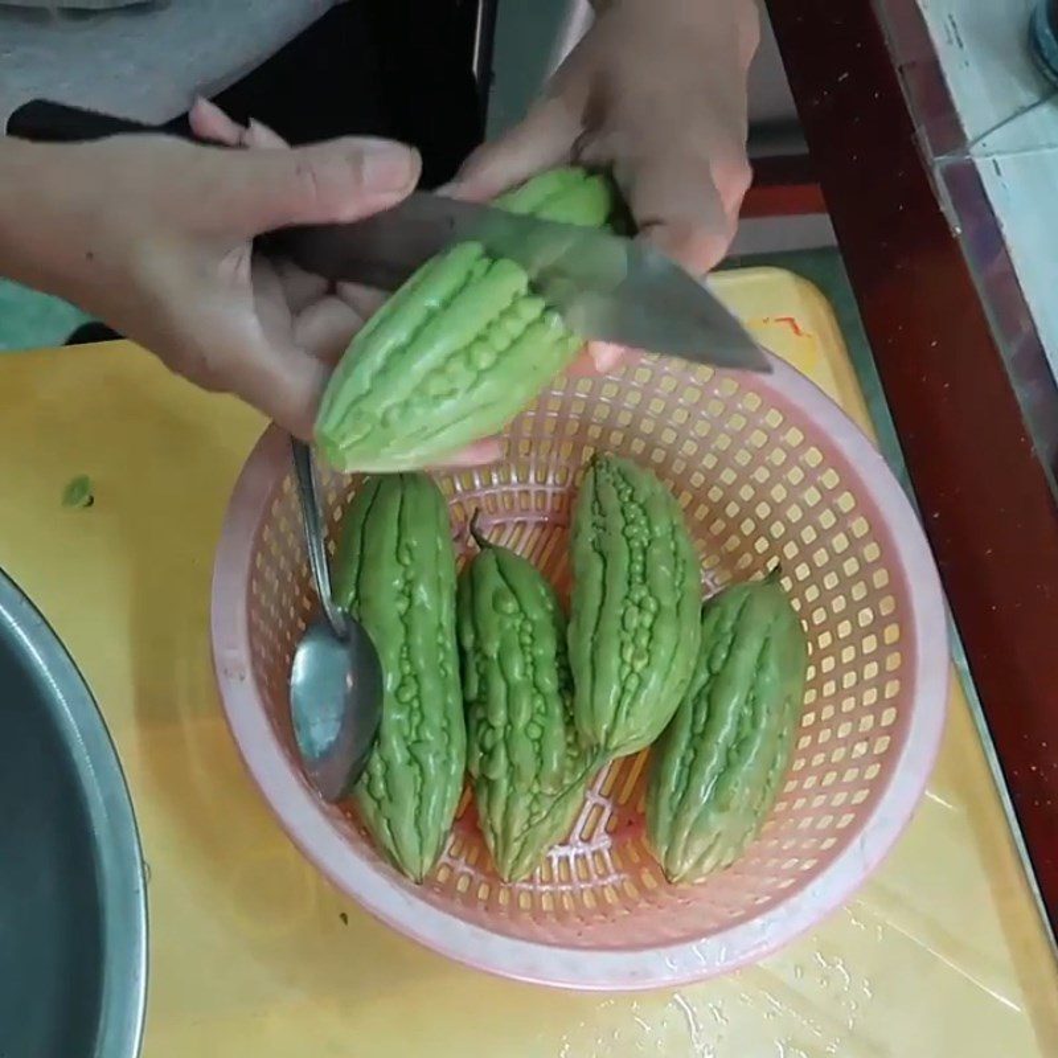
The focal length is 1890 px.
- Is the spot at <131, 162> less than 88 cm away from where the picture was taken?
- yes
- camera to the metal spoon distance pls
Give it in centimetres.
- approximately 68.6 cm
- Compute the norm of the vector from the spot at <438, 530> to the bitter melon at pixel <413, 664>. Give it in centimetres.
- approximately 5.4 cm
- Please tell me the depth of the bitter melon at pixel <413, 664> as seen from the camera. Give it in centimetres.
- approximately 69.4 cm
